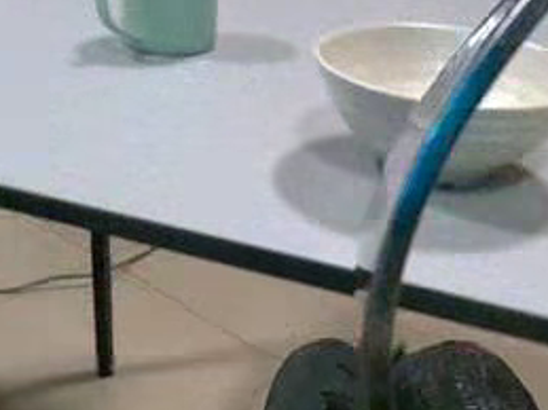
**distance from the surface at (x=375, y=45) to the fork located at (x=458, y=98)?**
Estimated: 47.4 centimetres.

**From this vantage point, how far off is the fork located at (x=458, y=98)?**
The fork located at (x=458, y=98) sits about 6.7 centimetres away.

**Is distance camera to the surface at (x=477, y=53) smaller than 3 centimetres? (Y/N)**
N

